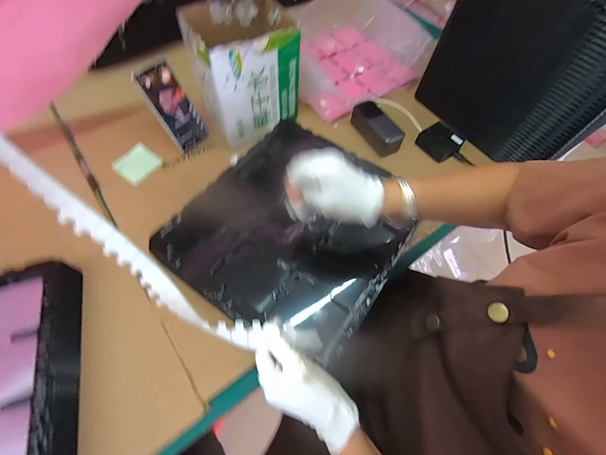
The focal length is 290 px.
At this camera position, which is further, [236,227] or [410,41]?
[410,41]

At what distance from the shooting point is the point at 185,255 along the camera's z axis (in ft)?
1.514

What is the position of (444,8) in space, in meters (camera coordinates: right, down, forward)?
(0.689, -1.065, 1.425)

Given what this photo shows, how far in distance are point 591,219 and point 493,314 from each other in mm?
110

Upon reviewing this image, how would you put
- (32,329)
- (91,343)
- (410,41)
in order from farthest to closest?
1. (410,41)
2. (91,343)
3. (32,329)

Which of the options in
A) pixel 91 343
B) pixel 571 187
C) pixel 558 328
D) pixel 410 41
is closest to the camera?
pixel 558 328

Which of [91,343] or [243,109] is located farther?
[243,109]

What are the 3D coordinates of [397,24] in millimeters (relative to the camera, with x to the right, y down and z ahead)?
(236, -506, 730)

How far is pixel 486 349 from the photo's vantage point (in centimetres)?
26.6

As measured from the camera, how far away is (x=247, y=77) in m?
0.535

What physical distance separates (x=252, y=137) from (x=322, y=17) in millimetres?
502

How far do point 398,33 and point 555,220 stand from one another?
2.162ft

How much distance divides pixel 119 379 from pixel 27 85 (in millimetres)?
502

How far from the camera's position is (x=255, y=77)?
54.7 cm

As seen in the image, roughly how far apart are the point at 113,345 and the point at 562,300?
55.6cm

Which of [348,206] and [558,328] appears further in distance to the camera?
[348,206]

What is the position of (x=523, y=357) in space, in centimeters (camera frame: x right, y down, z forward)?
(18.4, 10.9, 24.4)

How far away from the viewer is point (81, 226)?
359 mm

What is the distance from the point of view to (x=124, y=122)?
65.3 centimetres

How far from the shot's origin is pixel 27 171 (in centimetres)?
32.1

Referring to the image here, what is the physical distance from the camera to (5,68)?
0.455 metres

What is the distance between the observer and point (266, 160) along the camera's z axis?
22.72 inches

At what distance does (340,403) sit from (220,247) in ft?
0.940
